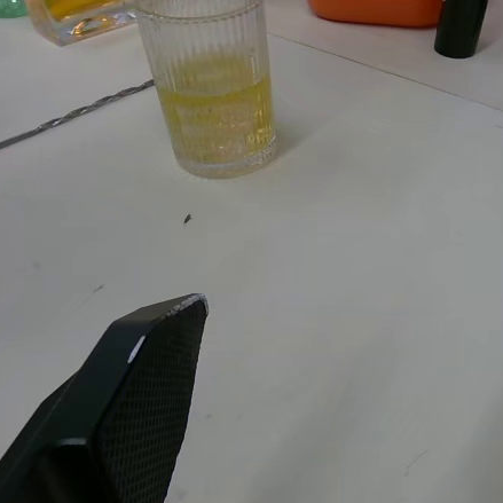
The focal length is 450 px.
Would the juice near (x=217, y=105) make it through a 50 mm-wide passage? No.
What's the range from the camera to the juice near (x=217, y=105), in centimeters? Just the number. 25.5
